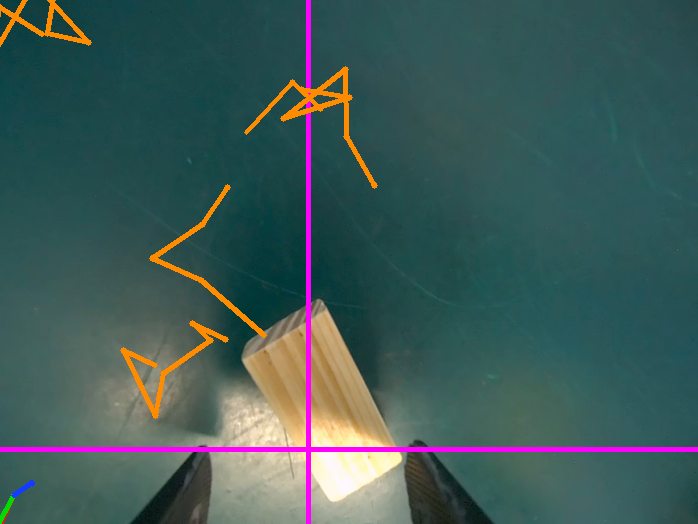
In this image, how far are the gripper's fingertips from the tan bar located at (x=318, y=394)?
21 mm
